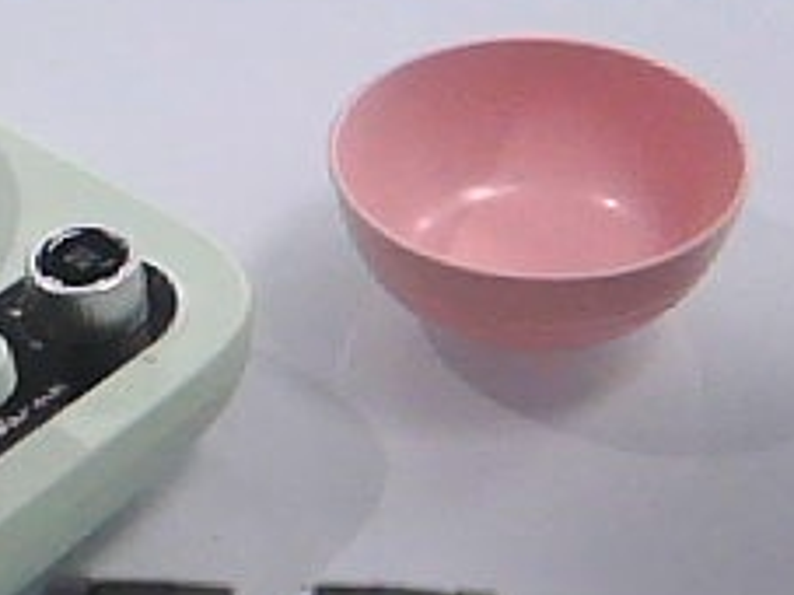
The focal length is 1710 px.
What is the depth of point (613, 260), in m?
0.58
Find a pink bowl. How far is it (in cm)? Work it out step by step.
Location: (540, 187)
Endpoints: (341, 194), (743, 194)
Span in the image = 743 - 341 = 402 px
True span ≈ 12.9 cm
Distance from the camera = focal length * true span / span in the image = 1710 * 12.9 / 402 = 54.9 cm
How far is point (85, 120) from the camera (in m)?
0.68
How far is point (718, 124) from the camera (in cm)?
57.4
